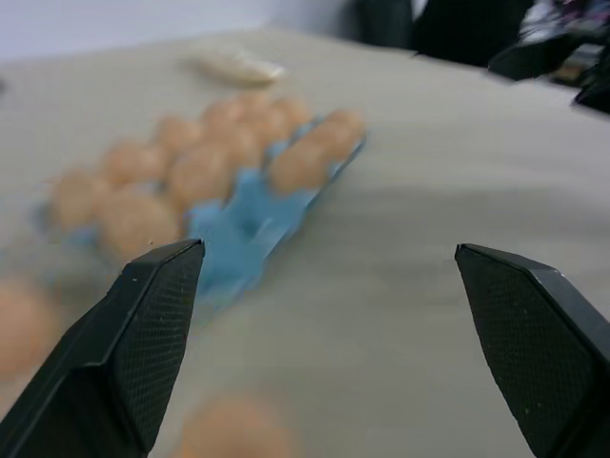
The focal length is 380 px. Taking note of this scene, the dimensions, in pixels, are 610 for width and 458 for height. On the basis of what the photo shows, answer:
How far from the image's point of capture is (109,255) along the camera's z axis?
0.204 metres

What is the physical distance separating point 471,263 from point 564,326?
0.035 metres

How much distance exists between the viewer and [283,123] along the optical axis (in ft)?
1.048

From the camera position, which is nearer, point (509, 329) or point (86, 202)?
point (509, 329)

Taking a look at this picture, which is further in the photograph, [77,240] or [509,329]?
[77,240]

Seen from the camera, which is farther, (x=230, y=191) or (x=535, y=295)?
(x=230, y=191)

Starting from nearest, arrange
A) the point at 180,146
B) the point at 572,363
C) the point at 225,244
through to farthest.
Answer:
the point at 572,363, the point at 225,244, the point at 180,146

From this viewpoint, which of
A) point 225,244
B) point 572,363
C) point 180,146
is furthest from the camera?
point 180,146

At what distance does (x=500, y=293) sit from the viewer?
0.081 m

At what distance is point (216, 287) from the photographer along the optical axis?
0.641ft

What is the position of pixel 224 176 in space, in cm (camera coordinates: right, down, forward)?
(-5.1, -3.5, 24.2)

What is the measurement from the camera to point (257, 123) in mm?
308

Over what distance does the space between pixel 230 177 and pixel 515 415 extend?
20.6 centimetres

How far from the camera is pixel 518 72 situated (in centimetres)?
27.8

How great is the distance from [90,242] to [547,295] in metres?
0.223

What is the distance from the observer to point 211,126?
0.310 meters

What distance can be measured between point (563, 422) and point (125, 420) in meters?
0.073

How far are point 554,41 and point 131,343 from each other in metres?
0.327

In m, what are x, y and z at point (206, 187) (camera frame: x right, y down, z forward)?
(-0.060, -0.026, 0.230)

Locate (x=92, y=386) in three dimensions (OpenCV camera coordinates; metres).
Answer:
(-0.032, 0.024, 0.056)

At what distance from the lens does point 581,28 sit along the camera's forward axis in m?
0.258

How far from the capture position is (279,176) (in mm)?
256
